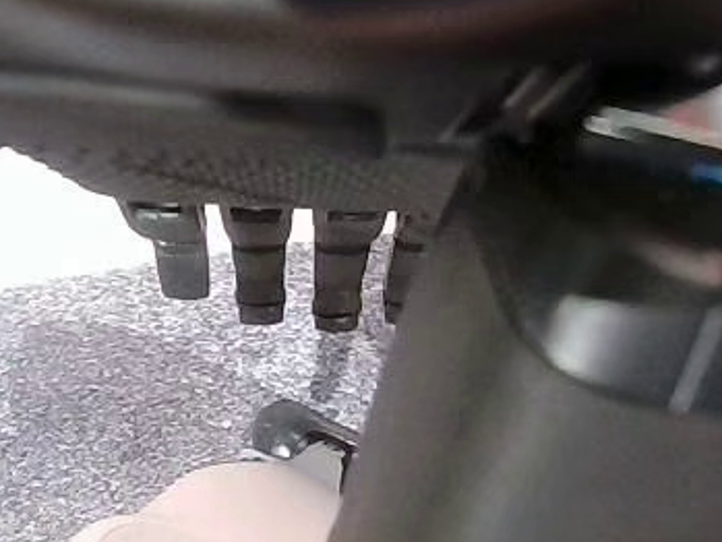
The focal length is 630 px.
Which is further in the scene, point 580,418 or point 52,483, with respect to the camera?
point 52,483

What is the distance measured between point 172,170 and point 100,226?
48.5 cm

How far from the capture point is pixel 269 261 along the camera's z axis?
0.205 metres

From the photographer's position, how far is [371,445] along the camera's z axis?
74mm

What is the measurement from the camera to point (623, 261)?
0.059m

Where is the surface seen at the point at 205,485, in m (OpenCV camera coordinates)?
(-0.064, 0.088, 0.245)

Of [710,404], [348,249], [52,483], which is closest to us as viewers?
[710,404]

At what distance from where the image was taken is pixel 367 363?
0.539 m

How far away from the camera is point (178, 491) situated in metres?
0.231

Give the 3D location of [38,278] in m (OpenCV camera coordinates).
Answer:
(-0.274, 0.005, 0.515)

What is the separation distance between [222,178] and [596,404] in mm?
53

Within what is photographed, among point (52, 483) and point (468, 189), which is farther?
point (52, 483)

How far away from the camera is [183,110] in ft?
0.204

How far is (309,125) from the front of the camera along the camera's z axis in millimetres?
65

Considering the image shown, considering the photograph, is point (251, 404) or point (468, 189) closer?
point (468, 189)

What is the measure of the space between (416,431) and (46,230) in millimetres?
530

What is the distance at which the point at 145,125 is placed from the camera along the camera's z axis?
66 mm

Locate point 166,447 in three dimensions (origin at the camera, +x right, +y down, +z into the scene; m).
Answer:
(-0.167, 0.150, 0.512)

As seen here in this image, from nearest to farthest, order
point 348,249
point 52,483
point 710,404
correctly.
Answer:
point 710,404, point 348,249, point 52,483

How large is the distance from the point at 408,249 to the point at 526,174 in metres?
0.107

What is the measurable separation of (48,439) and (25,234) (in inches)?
6.90

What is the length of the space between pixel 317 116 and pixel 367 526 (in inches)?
1.80

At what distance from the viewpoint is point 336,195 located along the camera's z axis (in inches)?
3.51
